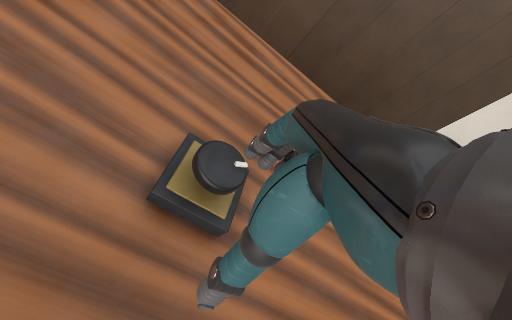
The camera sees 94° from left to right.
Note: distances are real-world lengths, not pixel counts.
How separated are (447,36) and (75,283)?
1.740 m

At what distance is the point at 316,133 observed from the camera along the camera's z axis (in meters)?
0.099

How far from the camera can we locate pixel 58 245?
0.653 feet

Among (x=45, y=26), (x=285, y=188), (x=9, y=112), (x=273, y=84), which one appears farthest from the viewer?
(x=273, y=84)

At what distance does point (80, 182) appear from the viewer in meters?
0.228

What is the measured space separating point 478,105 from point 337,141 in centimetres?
196.2

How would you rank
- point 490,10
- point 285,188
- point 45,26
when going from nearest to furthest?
point 285,188 → point 45,26 → point 490,10

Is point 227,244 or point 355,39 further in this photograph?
point 355,39

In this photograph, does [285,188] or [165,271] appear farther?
[165,271]

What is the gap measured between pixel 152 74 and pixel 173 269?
256mm

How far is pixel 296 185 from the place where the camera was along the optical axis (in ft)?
0.292

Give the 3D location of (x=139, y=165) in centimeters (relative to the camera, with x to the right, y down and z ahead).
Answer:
(-12.9, 0.6, 26.8)

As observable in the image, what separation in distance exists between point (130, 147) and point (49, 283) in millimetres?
140

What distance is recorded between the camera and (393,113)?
1.650 meters

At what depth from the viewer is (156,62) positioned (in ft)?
1.152

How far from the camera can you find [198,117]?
13.70 inches

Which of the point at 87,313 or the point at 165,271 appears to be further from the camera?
the point at 165,271

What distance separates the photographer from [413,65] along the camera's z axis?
1.404 metres

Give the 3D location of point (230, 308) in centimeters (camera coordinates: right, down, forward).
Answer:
(-2.7, 15.5, 25.2)

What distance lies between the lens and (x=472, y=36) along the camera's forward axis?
48.79 inches

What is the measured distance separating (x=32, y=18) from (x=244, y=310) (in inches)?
15.97

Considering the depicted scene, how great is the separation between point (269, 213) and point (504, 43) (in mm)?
1804

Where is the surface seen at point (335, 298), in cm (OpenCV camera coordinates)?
(11.1, 19.4, 33.7)
